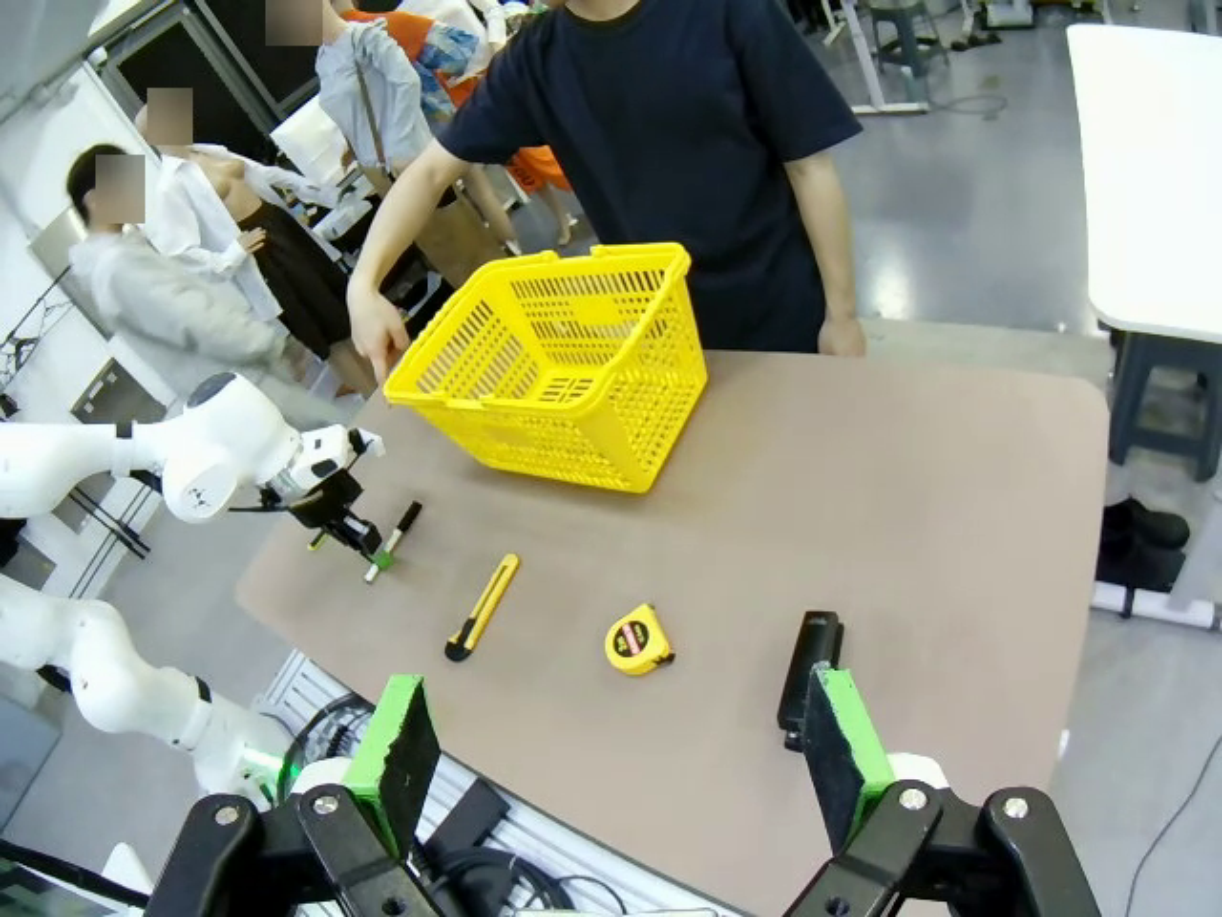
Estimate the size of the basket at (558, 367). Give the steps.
True size: about 39.4 cm
Opposite edges: (387, 383), (704, 364)
Size in the image = sqrt((704 - 387)^2 + (383 - 364)^2) = 318 px
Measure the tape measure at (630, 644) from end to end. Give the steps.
True size: about 5.6 cm
Opposite edges: (608, 655), (660, 631)
Size in the image = sqrt((660 - 608)^2 + (655 - 631)^2) = 57 px
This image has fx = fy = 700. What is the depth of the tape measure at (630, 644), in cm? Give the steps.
Depth = focal length * true size / size in the image = 700 * 5.6 / 57 = 68.8 cm
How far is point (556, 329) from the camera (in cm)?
94.4
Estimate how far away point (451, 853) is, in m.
0.751
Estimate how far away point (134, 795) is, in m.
2.152
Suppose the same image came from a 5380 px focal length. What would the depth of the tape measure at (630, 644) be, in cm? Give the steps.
Depth = focal length * true size / size in the image = 5380 * 5.6 / 57 = 528.6 cm
